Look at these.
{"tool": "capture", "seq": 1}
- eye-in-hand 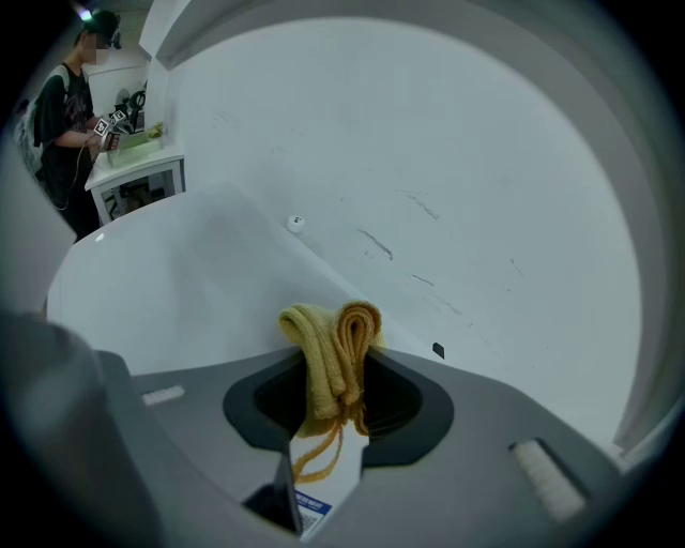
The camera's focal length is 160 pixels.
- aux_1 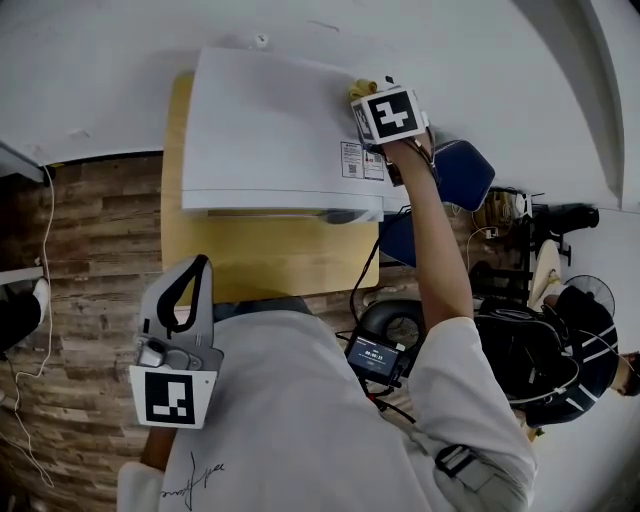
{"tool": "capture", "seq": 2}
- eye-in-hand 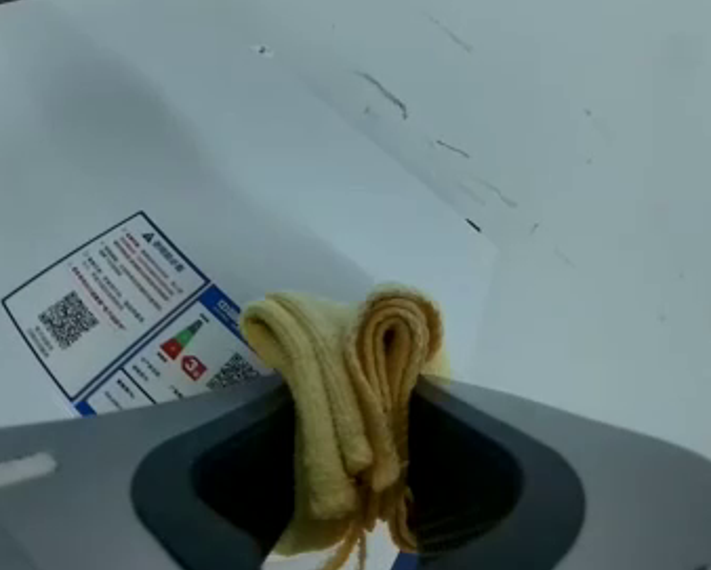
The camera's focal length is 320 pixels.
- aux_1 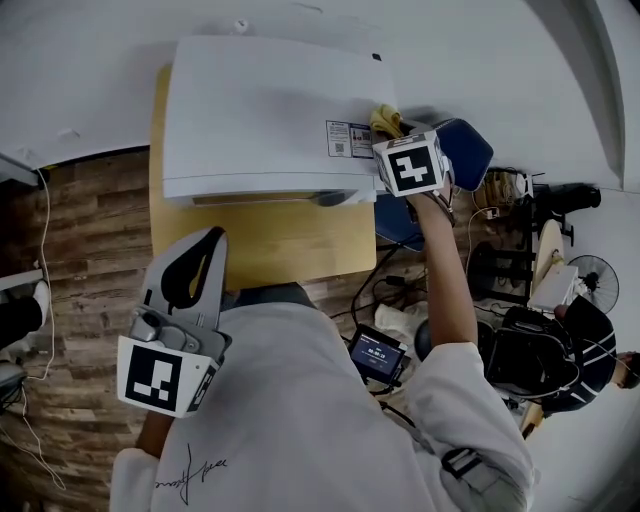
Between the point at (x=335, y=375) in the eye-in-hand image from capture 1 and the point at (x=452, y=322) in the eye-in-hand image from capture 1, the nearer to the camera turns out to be the point at (x=335, y=375) in the eye-in-hand image from capture 1.
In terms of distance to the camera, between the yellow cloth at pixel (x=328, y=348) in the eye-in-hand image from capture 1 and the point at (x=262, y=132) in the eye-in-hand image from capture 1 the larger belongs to the point at (x=262, y=132) in the eye-in-hand image from capture 1.
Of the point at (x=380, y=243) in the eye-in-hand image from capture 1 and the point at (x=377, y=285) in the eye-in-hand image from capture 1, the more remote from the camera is the point at (x=377, y=285) in the eye-in-hand image from capture 1.
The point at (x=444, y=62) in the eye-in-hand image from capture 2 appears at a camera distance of 27.3 cm.
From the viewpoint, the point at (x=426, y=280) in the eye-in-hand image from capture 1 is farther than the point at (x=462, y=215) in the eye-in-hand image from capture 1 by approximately 7.6 cm.
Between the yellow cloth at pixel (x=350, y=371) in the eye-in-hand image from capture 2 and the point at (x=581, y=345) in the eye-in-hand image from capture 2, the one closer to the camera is the yellow cloth at pixel (x=350, y=371) in the eye-in-hand image from capture 2.
